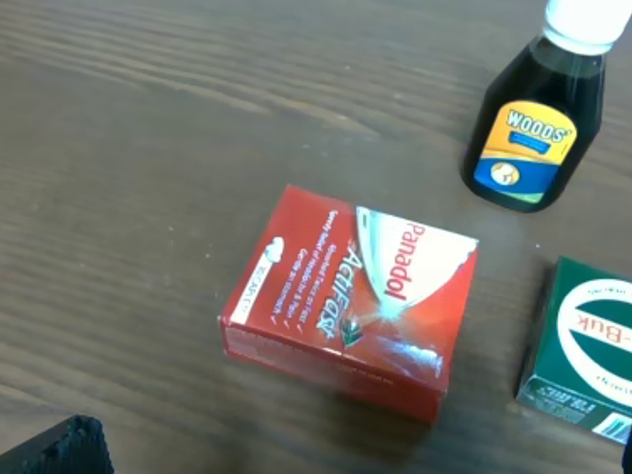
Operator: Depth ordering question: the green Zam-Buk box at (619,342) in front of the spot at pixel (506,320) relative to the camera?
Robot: yes
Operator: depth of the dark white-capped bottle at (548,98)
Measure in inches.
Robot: The dark white-capped bottle at (548,98) sits about 8.9 inches away.
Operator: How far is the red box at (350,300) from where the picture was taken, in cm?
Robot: Its depth is about 20.6 centimeters.
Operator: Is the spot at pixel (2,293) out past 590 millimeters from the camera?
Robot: no
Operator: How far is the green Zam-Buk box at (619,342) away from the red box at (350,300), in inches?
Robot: They're about 4.2 inches apart.
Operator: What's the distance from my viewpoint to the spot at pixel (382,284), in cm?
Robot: It's 21.0 centimeters away.
